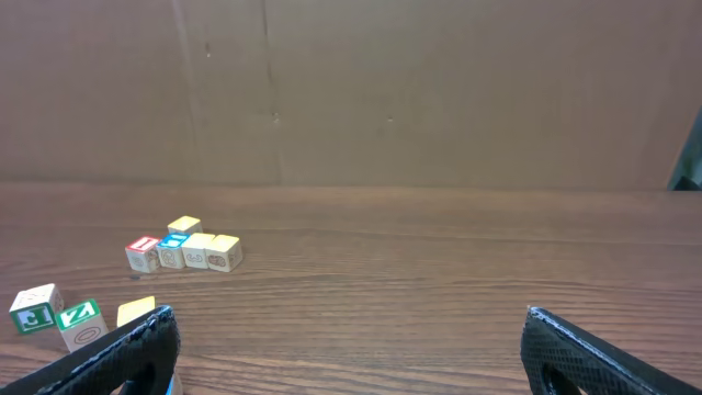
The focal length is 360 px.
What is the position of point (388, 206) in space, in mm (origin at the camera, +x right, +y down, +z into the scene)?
(65, 17, 565)

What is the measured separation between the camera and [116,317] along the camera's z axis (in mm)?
355

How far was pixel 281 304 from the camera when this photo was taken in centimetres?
36.9

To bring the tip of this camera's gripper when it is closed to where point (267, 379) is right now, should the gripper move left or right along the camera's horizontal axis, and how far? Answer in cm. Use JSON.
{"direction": "left", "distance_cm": 6.6}

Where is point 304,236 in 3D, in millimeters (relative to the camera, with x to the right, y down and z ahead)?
(-60, 56, 490)

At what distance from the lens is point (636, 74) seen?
522mm

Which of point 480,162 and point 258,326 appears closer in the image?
point 258,326

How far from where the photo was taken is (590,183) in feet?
1.97

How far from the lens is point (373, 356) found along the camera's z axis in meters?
0.31

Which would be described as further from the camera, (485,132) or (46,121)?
(46,121)

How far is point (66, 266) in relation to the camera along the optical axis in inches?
17.19

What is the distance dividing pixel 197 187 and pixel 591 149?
67.8 cm

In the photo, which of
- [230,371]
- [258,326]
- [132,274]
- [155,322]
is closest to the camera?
[155,322]

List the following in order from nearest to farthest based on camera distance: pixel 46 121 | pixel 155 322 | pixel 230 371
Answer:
pixel 155 322 < pixel 230 371 < pixel 46 121

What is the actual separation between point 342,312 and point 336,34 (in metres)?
0.40

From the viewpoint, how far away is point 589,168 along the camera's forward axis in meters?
0.59

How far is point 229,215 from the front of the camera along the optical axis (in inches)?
21.58

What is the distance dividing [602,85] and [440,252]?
1.213 feet

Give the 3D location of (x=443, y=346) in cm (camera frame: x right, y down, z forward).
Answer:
(8.6, 13.5, 31.8)

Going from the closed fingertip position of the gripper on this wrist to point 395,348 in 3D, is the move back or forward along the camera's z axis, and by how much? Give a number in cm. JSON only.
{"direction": "forward", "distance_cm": 22.1}

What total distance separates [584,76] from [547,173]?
15.9 centimetres

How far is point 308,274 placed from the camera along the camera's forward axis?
41.2 cm

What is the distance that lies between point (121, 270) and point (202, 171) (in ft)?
0.87

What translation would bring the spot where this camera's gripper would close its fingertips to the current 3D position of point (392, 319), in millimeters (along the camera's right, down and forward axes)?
(44, 86, 253)

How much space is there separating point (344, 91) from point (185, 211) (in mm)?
317

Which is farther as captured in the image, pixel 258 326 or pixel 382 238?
pixel 382 238

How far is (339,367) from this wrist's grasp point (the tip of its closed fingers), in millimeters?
234
